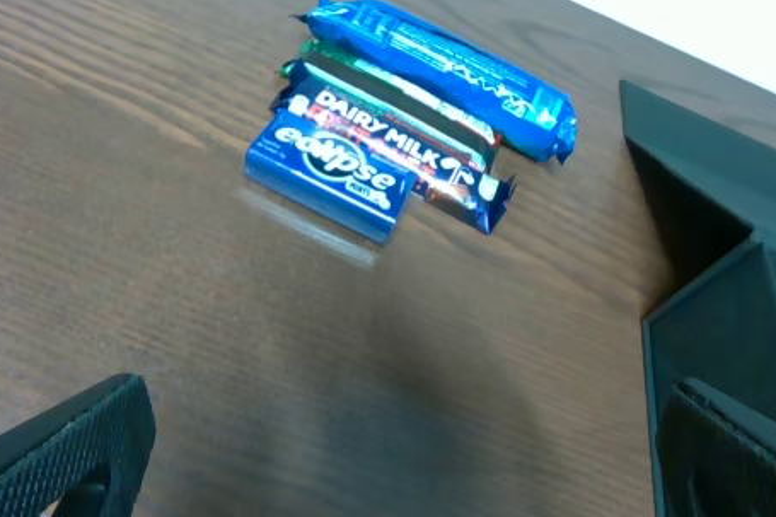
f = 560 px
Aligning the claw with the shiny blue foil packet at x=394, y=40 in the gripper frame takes 0.4 cm to the left and 1.8 cm up.
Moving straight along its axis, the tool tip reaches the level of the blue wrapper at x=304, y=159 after 17.9 cm.
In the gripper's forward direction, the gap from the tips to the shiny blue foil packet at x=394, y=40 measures 26.7 cm.
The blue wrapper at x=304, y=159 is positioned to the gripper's left.
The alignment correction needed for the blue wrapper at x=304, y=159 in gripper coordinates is 4.6 cm to the left and 2.3 cm down.
